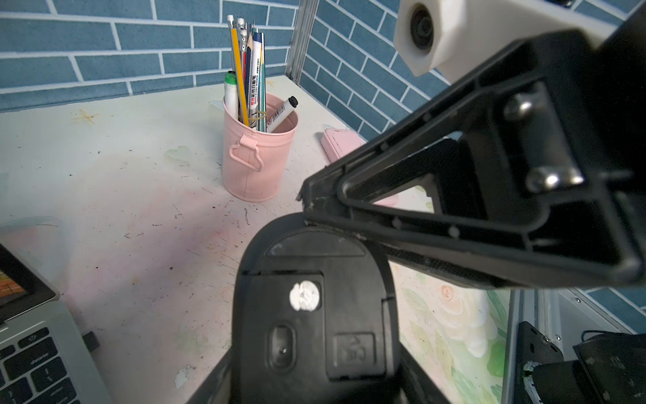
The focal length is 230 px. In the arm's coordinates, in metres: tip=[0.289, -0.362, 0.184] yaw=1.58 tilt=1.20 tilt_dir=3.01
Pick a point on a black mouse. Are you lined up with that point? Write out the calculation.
Black mouse: pixel (314, 279)
Spot straight below the gripper: (255, 389)
Error right in the picture ≈ -0.015 m, after correcting for the viewing angle (in raw pixels, the point is right of the landing spot)
Error up in the picture ≈ 0.006 m
Picture right, in the arm's axes = (cos(yaw), sin(yaw)) = (cos(1.58), sin(1.58)) = (-0.009, 1.000)
Picture up, in the arm's axes = (-sin(yaw), cos(yaw)) = (-1.000, -0.009)
Move = error right × picture right + error up × picture up = -0.015 × (-0.009, 1.000) + 0.006 × (-1.000, -0.009) = (-0.006, -0.015) m
New position = tip + move = (0.289, -0.362) + (-0.006, -0.015) = (0.283, -0.377) m
Distance to move = √((-0.006)² + (-0.015)²) = 0.016 m
Lined up (within 0.02 m)? 0.016 < 0.02, so yes
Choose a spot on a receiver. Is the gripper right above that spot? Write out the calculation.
Receiver: pixel (90, 339)
Spot straight below the gripper: (255, 389)
Error right in the picture ≈ -0.149 m
Error up in the picture ≈ 0.028 m
Picture right, in the arm's axes = (cos(yaw), sin(yaw)) = (cos(1.58), sin(1.58)) = (-0.009, 1.000)
Picture up, in the arm's axes = (-sin(yaw), cos(yaw)) = (-1.000, -0.009)
Move = error right × picture right + error up × picture up = -0.149 × (-0.009, 1.000) + 0.028 × (-1.000, -0.009) = (-0.027, -0.149) m
New position = tip + move = (0.289, -0.362) + (-0.027, -0.149) = (0.262, -0.511) m
Distance to move = √((-0.027)² + (-0.149)²) = 0.151 m
Lined up (within 0.02 m)? 0.151 ≥ 0.02, so no
